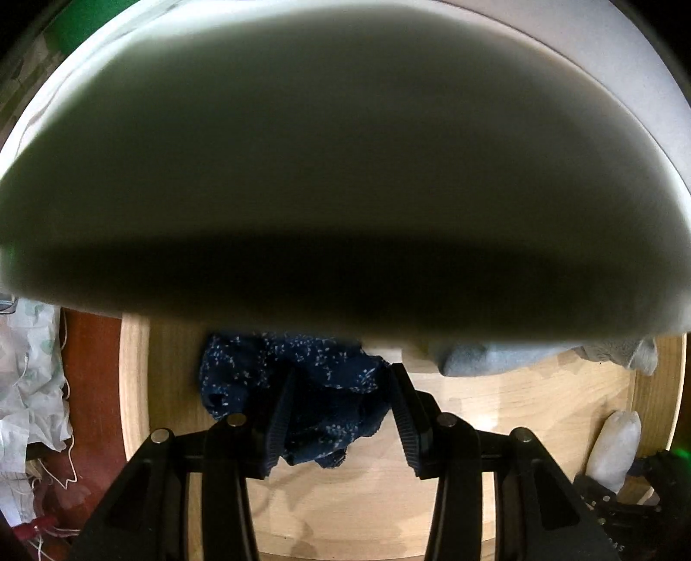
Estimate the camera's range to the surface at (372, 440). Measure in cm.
13.1 centimetres
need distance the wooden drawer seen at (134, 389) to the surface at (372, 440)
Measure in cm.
12.2 centimetres
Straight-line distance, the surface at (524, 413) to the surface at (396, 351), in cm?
10.3 centimetres
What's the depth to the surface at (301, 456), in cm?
10.2 centimetres
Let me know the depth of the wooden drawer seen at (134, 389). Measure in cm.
7.9 centimetres
